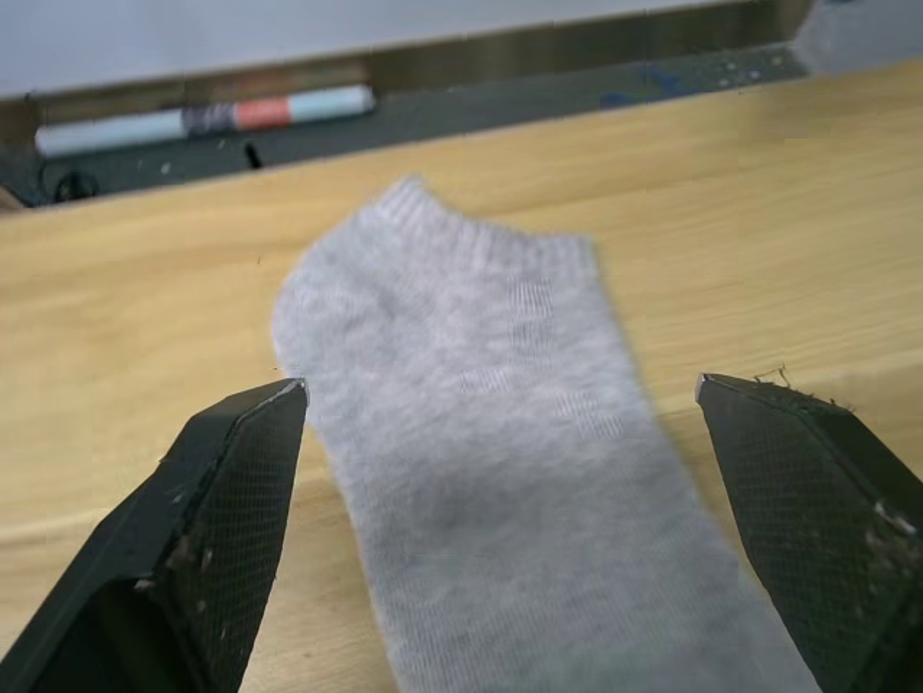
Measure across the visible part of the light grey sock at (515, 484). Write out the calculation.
True size ≈ 8.2 cm
Opposite edges: (364, 562), (654, 413)
Size in pixels = √((654 − 364)² + (562 − 413)²) = 326 px
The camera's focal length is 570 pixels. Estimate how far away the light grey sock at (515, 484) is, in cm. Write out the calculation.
Distance from the camera = focal length × true size ÷ size in pixels = 570 × 8.2 ÷ 326 = 14.3 cm
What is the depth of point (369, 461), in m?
0.146
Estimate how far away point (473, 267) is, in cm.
16.6
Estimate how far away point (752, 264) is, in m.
0.163
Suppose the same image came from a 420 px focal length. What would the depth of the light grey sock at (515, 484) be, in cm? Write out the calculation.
Distance from the camera = focal length × true size ÷ size in pixels = 420 × 8.2 ÷ 326 = 10.6 cm
